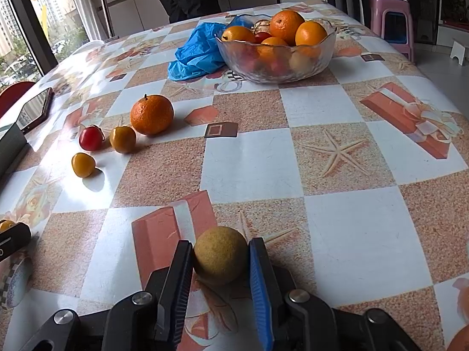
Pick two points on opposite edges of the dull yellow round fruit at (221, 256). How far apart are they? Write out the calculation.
Actual size ≈ 2.6 cm
Endpoints: (221, 226), (221, 285)
Size in pixels = 285 − 226 = 59 px
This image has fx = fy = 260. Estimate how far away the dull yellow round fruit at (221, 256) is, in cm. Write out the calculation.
Distance from the camera = focal length × actual size ÷ size in pixels = 260 × 2.6 ÷ 59 = 11.5 cm
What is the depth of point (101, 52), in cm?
54.0
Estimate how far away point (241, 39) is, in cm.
23.4
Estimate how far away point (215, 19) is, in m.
0.498
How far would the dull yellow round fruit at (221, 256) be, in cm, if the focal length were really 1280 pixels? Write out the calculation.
Distance from the camera = focal length × actual size ÷ size in pixels = 1280 × 2.6 ÷ 59 = 56.4 cm
